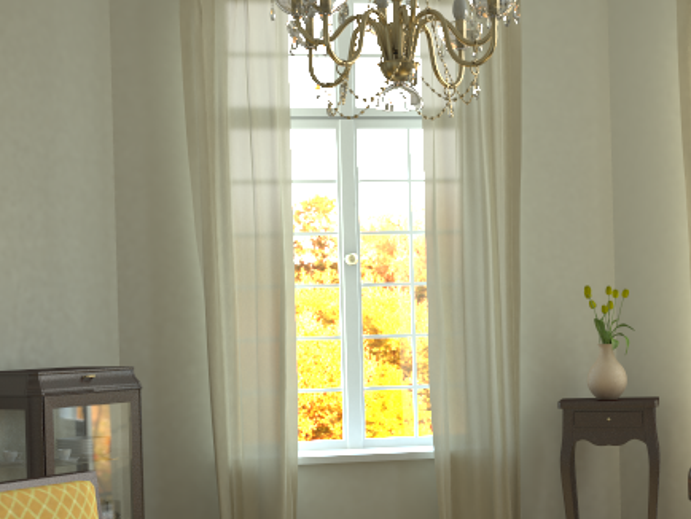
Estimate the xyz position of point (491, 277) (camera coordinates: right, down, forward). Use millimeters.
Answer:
(773, 97, 7455)

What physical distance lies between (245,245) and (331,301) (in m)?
0.74

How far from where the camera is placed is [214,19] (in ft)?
24.4

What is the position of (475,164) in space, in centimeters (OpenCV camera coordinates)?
(69, -50, 749)

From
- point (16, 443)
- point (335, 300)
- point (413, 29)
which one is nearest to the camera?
point (413, 29)

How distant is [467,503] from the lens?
24.5 ft

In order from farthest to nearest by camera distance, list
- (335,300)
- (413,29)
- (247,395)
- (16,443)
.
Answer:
(335,300), (247,395), (16,443), (413,29)

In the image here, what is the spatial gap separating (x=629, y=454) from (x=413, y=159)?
80.3 inches

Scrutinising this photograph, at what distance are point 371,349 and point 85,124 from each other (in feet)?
6.44

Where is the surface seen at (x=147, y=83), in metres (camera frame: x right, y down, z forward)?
(-1.02, -0.91, 7.50)

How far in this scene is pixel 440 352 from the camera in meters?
7.44

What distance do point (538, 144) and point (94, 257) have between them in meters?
2.45

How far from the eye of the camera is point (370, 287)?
25.9 ft

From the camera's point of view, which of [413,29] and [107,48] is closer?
[413,29]

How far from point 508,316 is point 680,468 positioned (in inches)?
49.0

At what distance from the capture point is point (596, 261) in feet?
25.4

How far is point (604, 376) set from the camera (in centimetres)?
730

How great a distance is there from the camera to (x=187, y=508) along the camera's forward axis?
743 centimetres

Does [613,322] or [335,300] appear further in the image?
[335,300]

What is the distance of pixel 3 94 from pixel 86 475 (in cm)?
273

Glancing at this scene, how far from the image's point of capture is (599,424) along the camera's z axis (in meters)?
7.24

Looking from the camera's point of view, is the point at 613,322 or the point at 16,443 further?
the point at 613,322

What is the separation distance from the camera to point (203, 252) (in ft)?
23.9
